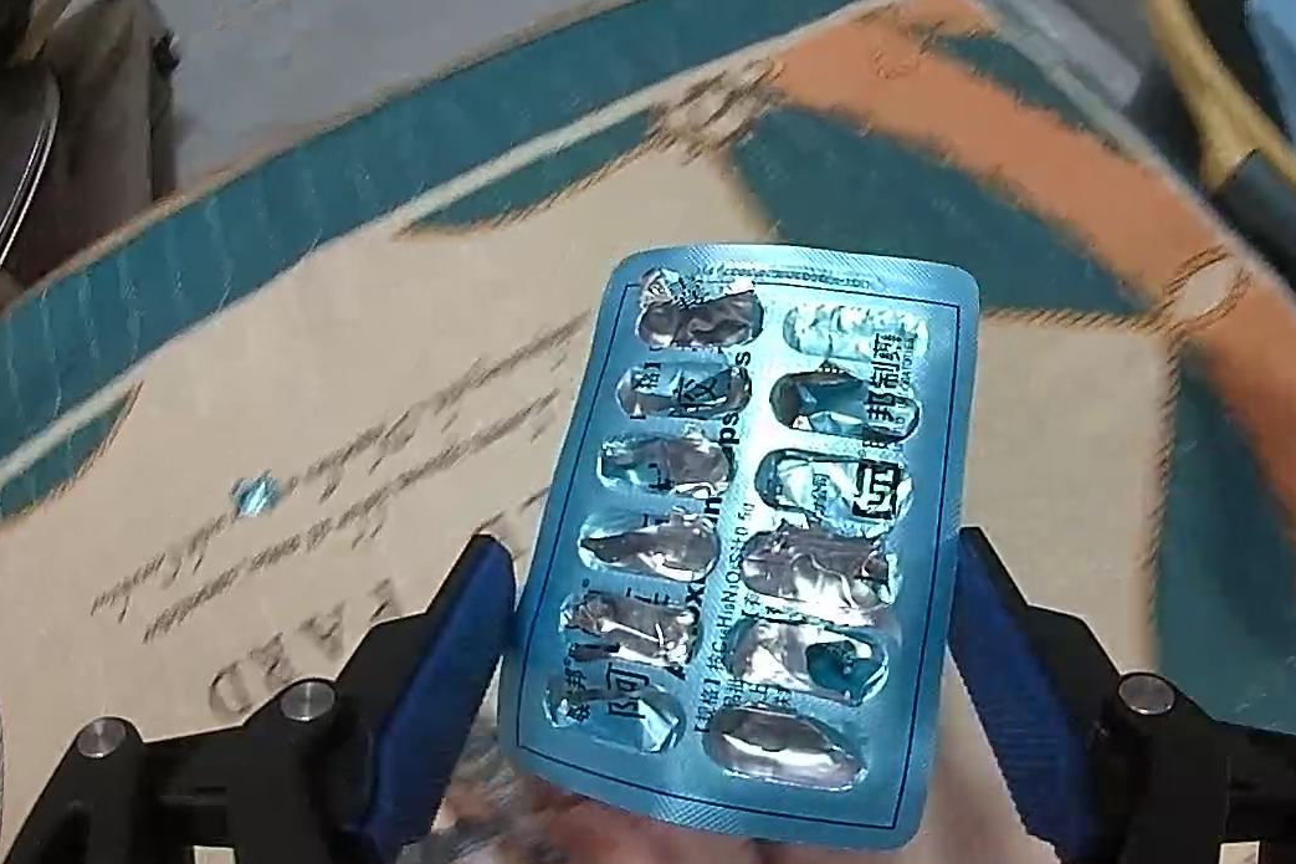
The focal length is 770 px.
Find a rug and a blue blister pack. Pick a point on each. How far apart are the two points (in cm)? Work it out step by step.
Rug: pixel (359, 325), depth ≈ 20.4 cm
Blue blister pack: pixel (732, 617), depth ≈ 10.7 cm
Difference across the image ≈ 11.6 cm
Depth difference = 20.4 - 10.7 = 9.7 cm
Straight-line distance = sqrt(difference across the image^2 + depth difference^2) = sqrt(11.6^2 + 9.7^2) = 15.1 cm
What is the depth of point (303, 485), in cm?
18.0
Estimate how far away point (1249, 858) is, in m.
0.132
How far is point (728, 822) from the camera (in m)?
0.094
